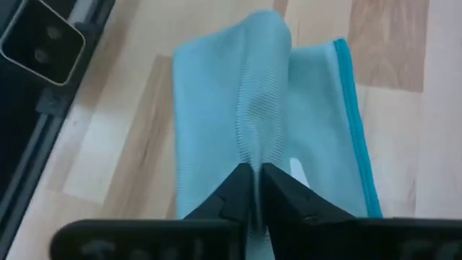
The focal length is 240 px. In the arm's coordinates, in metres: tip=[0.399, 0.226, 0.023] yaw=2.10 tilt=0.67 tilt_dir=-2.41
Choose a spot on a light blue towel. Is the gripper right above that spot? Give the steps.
Light blue towel: at (245, 108)
Where the gripper would land: (257, 178)
Gap right in the image ~ -0.003 m
Gap up in the image ~ 0.029 m
Image right, in the arm's axes = (cos(yaw), sin(yaw)) = (cos(2.10), sin(2.10)) = (-0.505, 0.863)
Image up, in the arm's axes = (-sin(yaw), cos(yaw)) = (-0.863, -0.505)
Move = gap right * image right + gap up * image up = -0.003 * (-0.505, 0.863) + 0.029 * (-0.863, -0.505) = (-0.024, -0.017) m
New position = tip + move = (0.399, 0.226) + (-0.024, -0.017) = (0.375, 0.209) m
Length of the move = sqrt((-0.024)**2 + (-0.017)**2) = 0.029 m
Lined up (within 0.02 m)? 0.029 >= 0.02, so no
